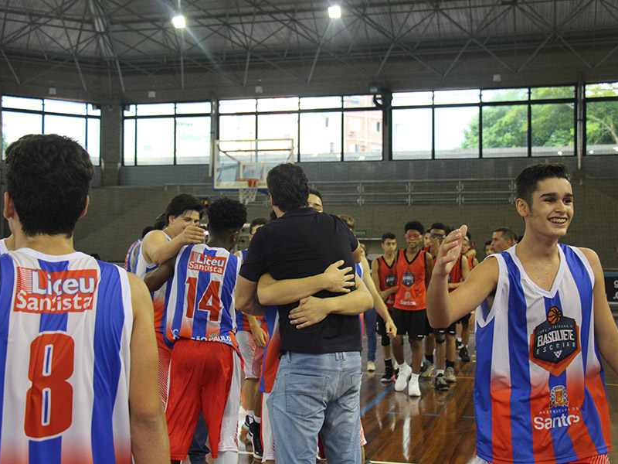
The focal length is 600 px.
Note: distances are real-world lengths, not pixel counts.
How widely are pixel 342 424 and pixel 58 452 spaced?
152cm

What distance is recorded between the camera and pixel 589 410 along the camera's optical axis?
8.27ft

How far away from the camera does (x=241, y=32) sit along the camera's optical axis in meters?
19.0

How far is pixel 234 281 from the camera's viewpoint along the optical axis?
398 cm

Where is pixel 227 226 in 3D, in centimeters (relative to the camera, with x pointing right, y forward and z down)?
(-55, 402, -3)

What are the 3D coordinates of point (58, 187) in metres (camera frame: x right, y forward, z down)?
(-0.69, 1.63, -0.12)

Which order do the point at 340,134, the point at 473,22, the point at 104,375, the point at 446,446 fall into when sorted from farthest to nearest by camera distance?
1. the point at 340,134
2. the point at 473,22
3. the point at 446,446
4. the point at 104,375

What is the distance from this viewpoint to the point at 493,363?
8.41 ft

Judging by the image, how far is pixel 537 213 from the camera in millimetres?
2619

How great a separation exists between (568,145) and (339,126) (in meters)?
7.72

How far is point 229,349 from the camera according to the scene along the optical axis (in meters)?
3.80

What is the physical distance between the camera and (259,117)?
877 inches

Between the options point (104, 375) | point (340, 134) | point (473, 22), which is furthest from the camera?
point (340, 134)

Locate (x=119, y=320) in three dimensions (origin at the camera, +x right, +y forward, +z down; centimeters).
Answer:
(-53, 167, 25)

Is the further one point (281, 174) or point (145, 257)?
point (145, 257)

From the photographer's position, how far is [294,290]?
2767 millimetres

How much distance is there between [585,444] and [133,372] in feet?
6.16

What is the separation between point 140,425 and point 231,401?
207 cm

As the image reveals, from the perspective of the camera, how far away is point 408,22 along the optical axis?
18754 millimetres

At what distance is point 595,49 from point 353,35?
783cm

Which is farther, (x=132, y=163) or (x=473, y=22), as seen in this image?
(x=132, y=163)

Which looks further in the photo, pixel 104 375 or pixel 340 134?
pixel 340 134

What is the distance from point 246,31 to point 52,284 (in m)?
19.4
